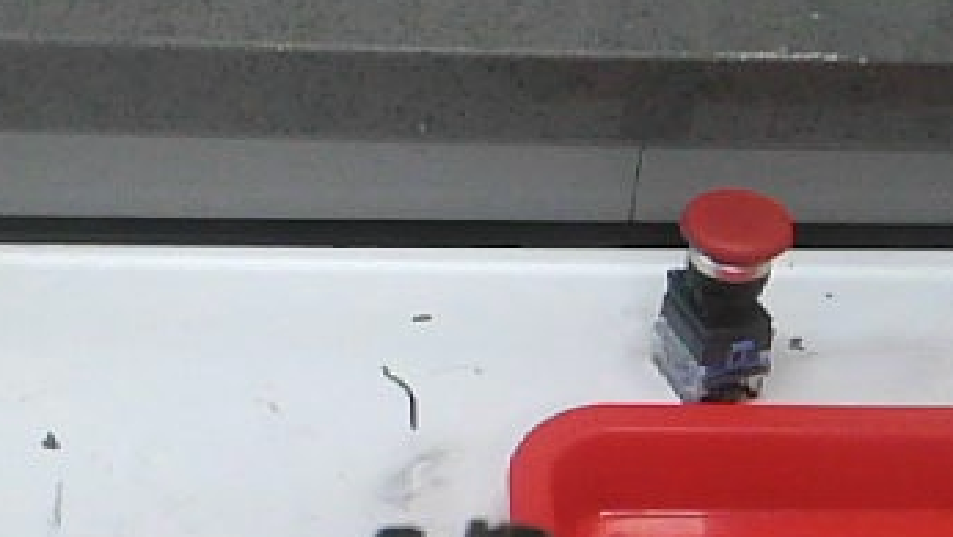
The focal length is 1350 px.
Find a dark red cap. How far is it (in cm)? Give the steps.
Pixel: (736, 227)
Edge pixels: (681, 227), (791, 227)
Apparent size = 791 − 681 = 110 px
Physical size ≈ 3.8 cm
Depth = focal length × physical size / apparent size = 1350 × 3.8 / 110 = 46.6 cm
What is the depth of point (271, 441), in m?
0.481
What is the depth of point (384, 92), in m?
0.516
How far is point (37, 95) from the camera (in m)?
0.515
